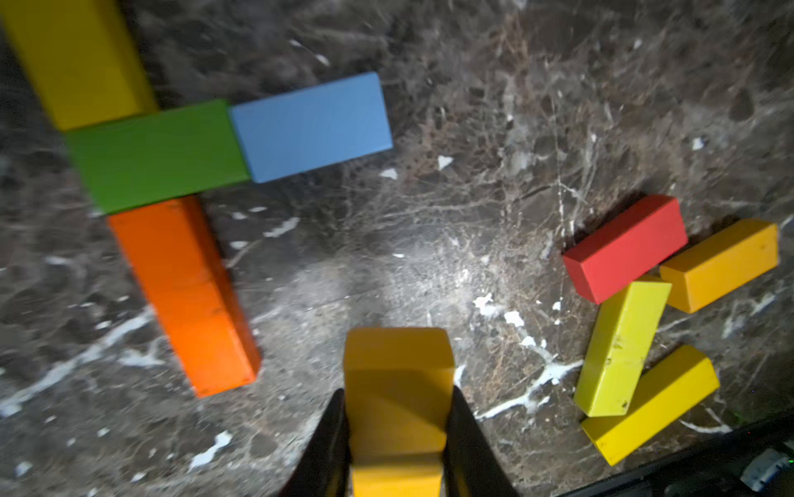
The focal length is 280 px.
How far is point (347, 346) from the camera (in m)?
0.076
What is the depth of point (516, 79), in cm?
13.4
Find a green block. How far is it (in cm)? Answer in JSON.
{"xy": [147, 159], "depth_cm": 10.8}
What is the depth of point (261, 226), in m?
0.135
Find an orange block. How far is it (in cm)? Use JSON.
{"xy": [163, 235], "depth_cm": 11.7}
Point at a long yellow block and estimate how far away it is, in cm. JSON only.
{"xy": [630, 313], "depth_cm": 16.4}
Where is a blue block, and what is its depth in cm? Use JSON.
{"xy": [310, 128], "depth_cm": 11.4}
